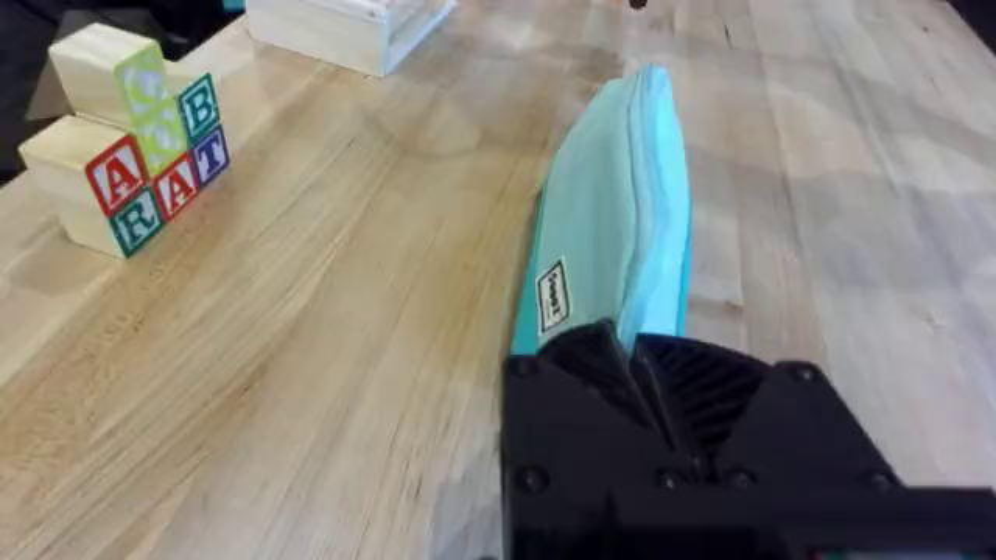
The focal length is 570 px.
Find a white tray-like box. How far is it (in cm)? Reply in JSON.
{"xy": [358, 33], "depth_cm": 41.1}
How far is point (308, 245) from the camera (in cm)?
30.7
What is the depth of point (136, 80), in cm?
25.1
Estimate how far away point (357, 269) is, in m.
0.302
